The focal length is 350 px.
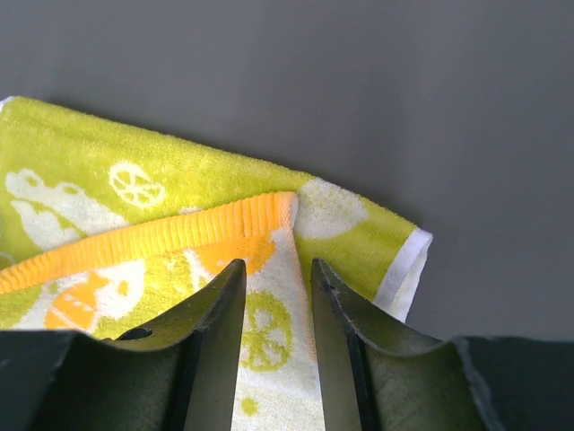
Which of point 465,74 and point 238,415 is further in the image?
point 238,415

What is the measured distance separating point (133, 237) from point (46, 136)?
7.3 cm

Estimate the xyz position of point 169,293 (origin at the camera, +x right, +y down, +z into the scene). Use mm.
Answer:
(-60, 38, 178)

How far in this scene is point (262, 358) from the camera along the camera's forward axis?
0.157 metres

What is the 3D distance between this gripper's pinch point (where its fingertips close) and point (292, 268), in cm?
1.1

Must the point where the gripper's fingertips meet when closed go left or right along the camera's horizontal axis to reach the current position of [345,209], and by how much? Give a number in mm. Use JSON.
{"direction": "right", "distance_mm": 30}

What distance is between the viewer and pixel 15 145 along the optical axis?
7.63 inches

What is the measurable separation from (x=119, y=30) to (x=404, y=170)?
0.176 meters

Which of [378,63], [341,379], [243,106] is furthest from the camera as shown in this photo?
[243,106]

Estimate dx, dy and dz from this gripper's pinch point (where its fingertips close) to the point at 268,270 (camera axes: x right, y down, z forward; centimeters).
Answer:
(-0.5, 0.4, 1.1)

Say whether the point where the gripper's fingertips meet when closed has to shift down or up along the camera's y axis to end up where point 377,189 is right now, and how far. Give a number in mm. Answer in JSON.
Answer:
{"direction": "up", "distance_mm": 33}

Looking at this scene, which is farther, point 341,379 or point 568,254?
point 568,254

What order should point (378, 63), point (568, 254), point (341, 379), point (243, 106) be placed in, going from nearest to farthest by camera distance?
point (341, 379) < point (568, 254) < point (378, 63) < point (243, 106)

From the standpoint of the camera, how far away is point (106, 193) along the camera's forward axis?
19.2cm

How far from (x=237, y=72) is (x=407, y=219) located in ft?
0.358

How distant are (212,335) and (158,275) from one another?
0.115 metres

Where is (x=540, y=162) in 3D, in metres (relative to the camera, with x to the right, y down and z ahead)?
(0.099, -0.022, 0.135)

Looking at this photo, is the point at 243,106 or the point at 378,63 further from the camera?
the point at 243,106

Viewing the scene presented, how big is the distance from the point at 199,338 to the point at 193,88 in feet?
0.491

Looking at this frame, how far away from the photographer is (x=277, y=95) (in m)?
0.169

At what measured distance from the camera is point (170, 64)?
0.187 metres

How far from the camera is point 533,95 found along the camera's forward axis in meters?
0.136

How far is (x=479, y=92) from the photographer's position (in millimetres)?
141

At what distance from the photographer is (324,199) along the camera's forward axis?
15.9 centimetres

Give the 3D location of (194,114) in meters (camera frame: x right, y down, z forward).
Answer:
(-0.049, -0.054, 0.183)

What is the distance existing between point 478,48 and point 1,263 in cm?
29.2

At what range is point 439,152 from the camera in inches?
5.77
